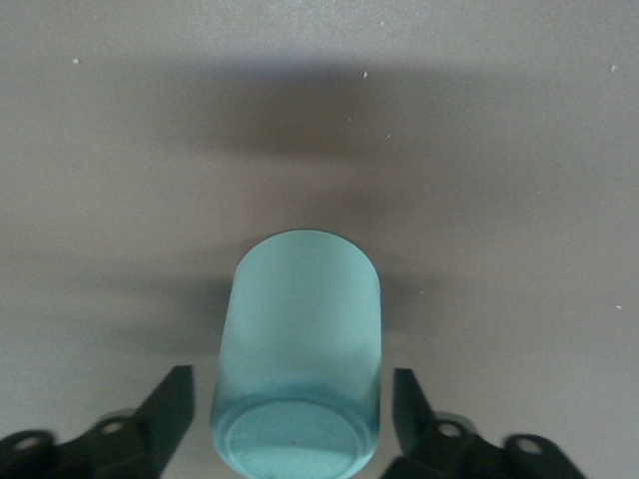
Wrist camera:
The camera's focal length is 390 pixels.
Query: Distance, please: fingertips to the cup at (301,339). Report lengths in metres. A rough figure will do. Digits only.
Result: 0.05
